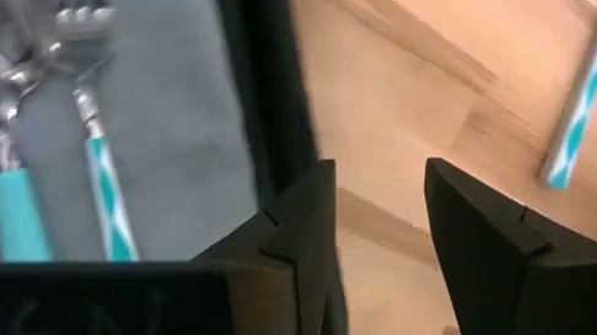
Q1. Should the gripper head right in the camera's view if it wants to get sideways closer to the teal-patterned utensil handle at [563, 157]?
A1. Yes.

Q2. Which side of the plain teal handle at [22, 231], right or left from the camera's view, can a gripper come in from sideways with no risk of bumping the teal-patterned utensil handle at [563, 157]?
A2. Left.

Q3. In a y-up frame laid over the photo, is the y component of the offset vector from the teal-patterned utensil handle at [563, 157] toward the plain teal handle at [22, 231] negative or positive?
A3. Negative.

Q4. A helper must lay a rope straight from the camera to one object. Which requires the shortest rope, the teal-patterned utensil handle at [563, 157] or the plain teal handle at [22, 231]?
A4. The plain teal handle.

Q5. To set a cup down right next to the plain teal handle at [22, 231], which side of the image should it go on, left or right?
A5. Left.

